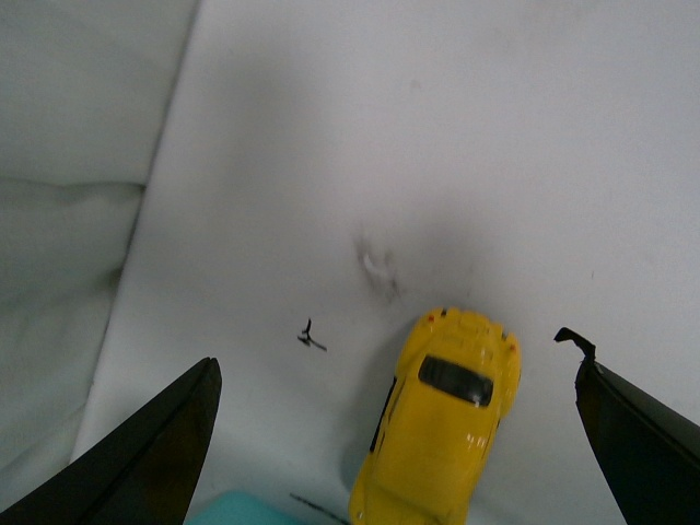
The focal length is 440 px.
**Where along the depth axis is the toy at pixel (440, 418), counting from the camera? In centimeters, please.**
15.2 cm or so.

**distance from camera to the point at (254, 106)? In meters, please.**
Roughly 0.205 m from the viewpoint.

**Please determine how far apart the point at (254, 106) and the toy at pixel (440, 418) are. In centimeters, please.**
15.9 cm

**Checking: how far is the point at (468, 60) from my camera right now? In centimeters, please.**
Looks like 17.7 cm.

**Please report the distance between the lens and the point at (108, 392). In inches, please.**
Roughly 9.6 in.

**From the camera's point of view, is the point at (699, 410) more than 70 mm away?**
yes

